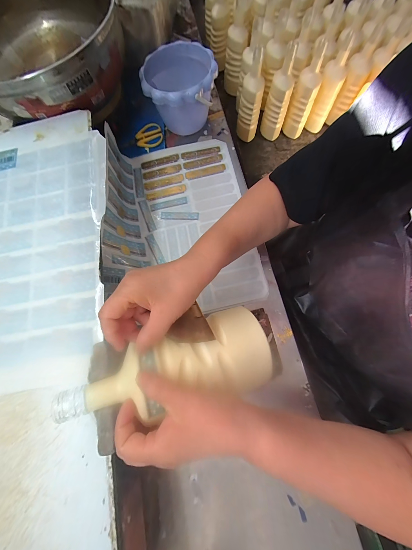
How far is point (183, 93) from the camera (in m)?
0.414
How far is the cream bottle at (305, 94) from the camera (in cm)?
71.2
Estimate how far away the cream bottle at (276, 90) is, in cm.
71.7
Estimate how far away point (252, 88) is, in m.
0.662
